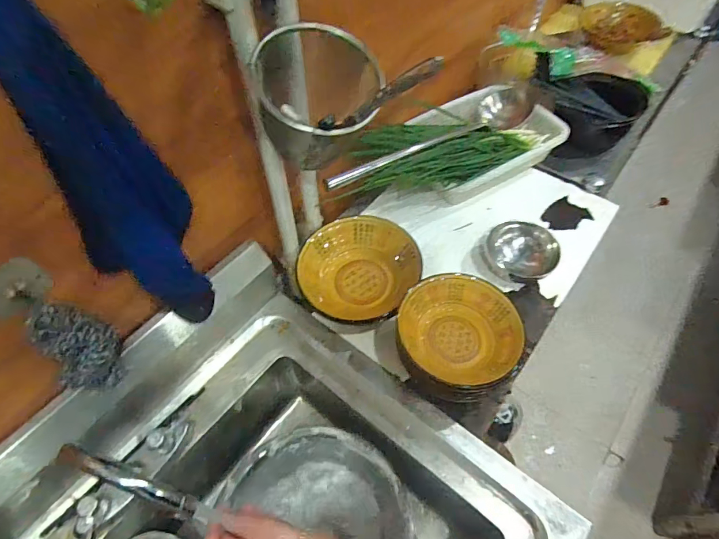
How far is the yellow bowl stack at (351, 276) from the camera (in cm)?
70.0
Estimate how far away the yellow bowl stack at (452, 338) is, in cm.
61.3
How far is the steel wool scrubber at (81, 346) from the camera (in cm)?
47.8
